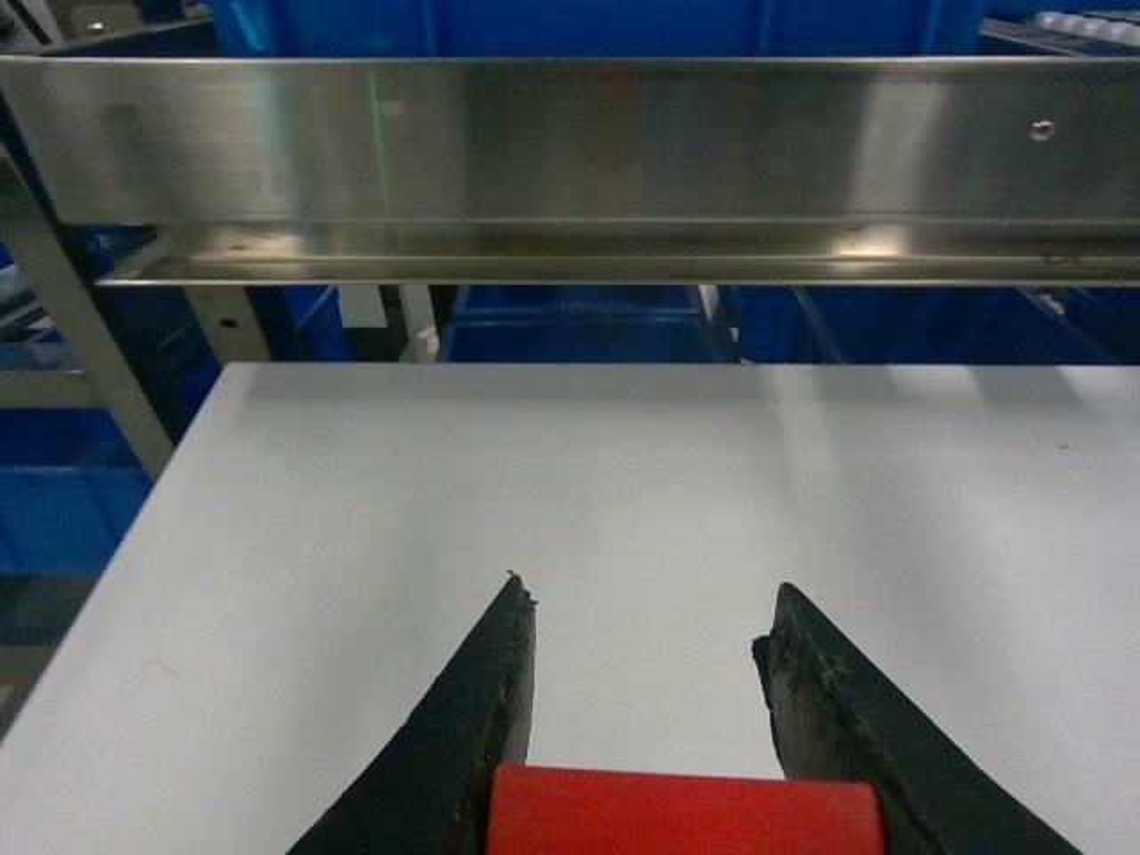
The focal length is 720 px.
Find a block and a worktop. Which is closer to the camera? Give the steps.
Block: pixel (686, 813), depth ~ 6.2 cm
Worktop: pixel (588, 499), depth ~ 36.0 cm
Depths: 6.2 < 36.0
Closer to the camera: block
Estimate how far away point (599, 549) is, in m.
0.337
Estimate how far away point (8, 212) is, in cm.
44.8
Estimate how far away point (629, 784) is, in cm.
6.4
